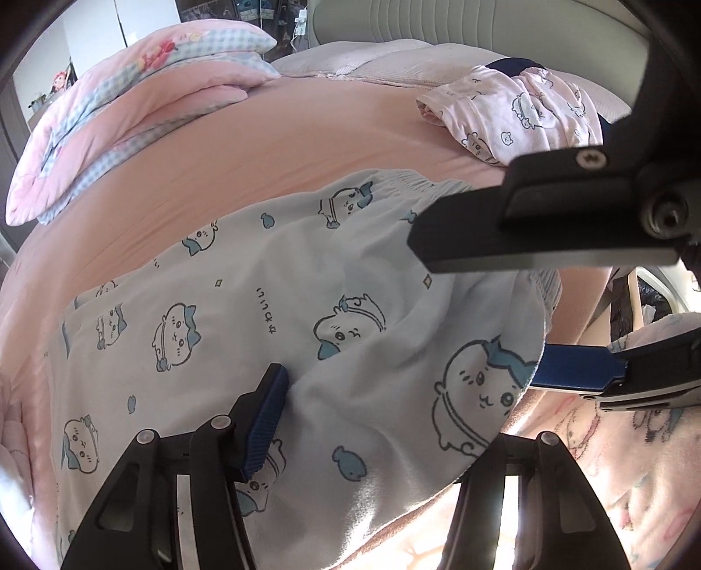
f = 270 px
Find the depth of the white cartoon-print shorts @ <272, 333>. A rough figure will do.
It's 13 cm away.
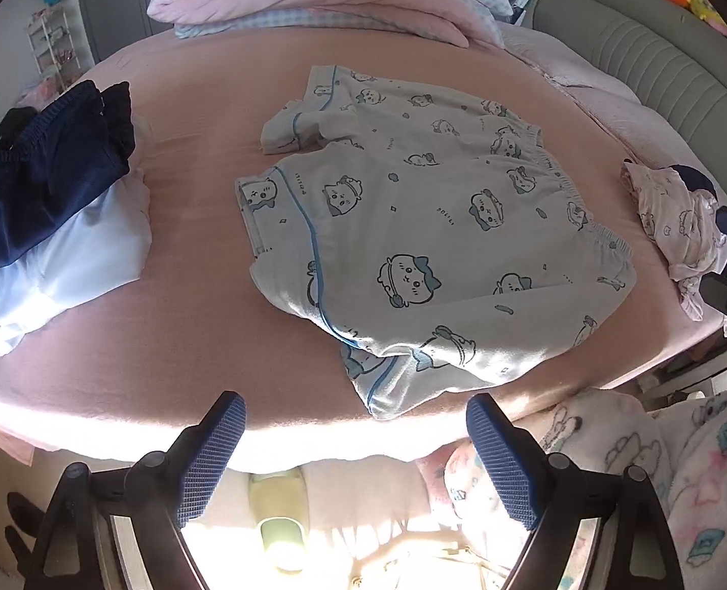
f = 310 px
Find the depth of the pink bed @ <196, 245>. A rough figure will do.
It's 21 cm away.
